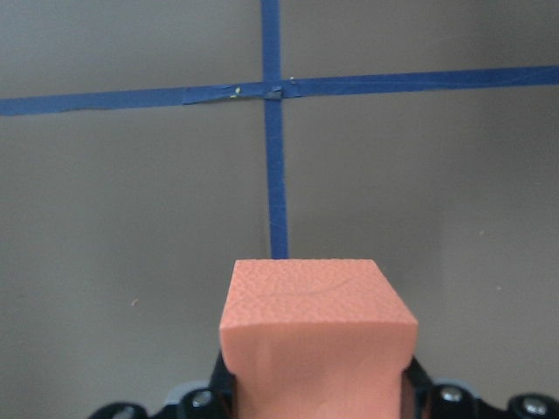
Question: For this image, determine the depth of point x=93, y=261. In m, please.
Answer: 0.235 meters

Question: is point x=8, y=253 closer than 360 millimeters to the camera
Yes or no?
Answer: Yes

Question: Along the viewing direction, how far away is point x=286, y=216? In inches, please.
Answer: 8.9 inches

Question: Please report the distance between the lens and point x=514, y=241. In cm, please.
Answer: 22.1 centimeters

